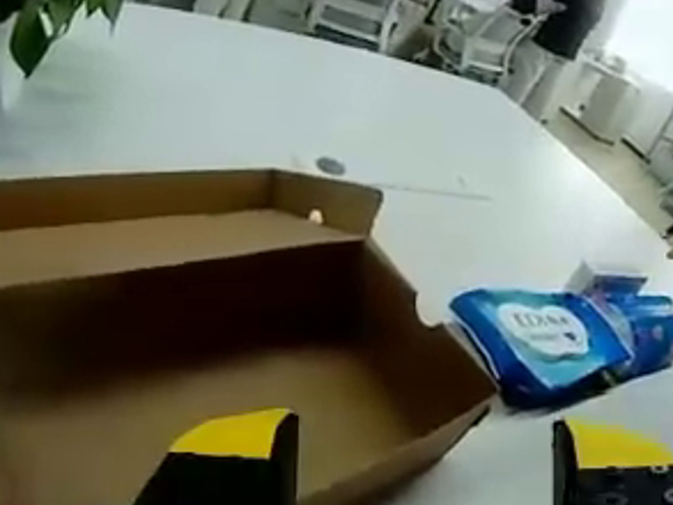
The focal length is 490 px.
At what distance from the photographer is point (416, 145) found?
74.3cm

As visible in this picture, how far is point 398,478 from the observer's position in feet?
0.966

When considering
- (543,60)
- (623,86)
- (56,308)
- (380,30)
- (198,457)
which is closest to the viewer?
(198,457)

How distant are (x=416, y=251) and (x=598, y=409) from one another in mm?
257

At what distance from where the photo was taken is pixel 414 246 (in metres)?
0.531

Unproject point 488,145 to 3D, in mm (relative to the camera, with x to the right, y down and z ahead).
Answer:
(278, -196, 849)

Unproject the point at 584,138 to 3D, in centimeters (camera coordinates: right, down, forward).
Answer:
(208.5, -93.9, 363.4)

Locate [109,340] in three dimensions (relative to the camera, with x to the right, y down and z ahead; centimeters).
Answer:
(-14.9, 6.0, 28.8)

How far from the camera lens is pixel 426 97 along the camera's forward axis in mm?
949

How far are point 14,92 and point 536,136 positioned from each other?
1018mm

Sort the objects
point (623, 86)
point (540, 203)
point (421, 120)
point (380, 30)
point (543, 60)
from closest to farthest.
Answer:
point (540, 203)
point (421, 120)
point (380, 30)
point (543, 60)
point (623, 86)

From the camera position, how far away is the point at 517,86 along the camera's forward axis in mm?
2913

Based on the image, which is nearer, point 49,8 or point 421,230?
point 49,8

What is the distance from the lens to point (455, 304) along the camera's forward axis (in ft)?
1.418

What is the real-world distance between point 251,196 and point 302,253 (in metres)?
0.147

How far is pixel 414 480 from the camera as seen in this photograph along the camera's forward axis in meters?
0.312

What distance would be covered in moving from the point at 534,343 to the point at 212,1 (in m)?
2.623

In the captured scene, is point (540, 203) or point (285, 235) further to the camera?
point (540, 203)

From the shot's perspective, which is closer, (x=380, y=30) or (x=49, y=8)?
(x=49, y=8)

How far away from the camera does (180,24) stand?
84.0 centimetres

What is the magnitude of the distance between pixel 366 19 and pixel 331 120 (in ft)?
6.424

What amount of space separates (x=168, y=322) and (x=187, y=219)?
132 mm

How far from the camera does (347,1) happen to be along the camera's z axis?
97.33 inches
